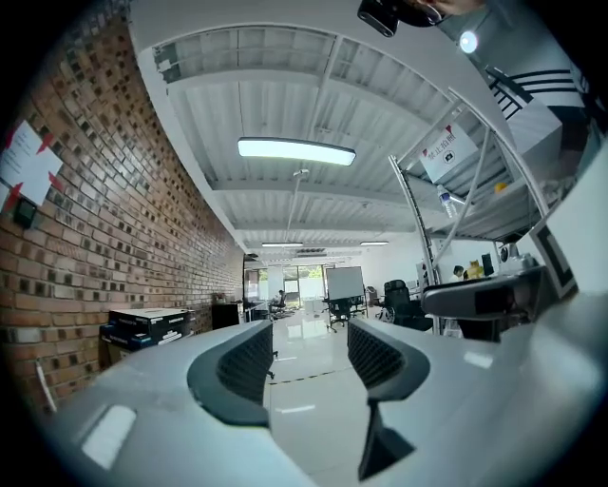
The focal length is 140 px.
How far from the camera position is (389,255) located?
4464 millimetres

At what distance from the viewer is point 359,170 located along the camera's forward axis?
78.99 inches

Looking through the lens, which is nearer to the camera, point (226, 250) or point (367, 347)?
point (367, 347)

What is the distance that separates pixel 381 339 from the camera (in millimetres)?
60

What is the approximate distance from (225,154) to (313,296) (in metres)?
3.907

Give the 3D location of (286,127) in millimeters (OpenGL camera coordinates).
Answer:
(-244, 1323, -1293)

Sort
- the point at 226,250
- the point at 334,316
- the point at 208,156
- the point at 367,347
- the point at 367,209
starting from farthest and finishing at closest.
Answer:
the point at 334,316
the point at 367,209
the point at 226,250
the point at 208,156
the point at 367,347

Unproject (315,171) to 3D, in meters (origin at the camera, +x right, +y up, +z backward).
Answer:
(0.106, 1.163, -2.011)

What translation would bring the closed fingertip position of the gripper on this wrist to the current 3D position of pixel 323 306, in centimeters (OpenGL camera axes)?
(42.3, -164.9, -396.1)

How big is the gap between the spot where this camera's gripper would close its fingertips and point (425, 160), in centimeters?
98.8

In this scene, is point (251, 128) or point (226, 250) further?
point (226, 250)

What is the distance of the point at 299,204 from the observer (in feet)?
9.185

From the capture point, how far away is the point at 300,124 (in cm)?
126.4

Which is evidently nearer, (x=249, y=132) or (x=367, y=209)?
(x=249, y=132)

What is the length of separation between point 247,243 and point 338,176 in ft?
10.929

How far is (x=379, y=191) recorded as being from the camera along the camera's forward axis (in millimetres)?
2560

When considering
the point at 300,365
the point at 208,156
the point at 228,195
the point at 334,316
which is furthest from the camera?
the point at 334,316

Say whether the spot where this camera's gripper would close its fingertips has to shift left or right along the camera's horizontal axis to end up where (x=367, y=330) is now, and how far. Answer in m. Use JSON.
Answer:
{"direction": "right", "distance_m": 0.024}

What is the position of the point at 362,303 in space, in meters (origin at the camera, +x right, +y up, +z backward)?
(1.573, -1.613, -3.951)

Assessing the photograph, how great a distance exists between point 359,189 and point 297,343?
10.810 feet

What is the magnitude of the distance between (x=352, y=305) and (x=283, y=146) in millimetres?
4061

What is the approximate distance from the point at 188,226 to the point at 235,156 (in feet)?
3.470

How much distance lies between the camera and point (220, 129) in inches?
45.90

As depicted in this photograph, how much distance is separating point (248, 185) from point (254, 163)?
390 millimetres

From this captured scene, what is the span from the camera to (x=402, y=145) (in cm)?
148.6

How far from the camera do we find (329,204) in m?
2.900

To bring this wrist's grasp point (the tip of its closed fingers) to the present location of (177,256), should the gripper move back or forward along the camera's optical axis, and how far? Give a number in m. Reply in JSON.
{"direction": "forward", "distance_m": 0.990}
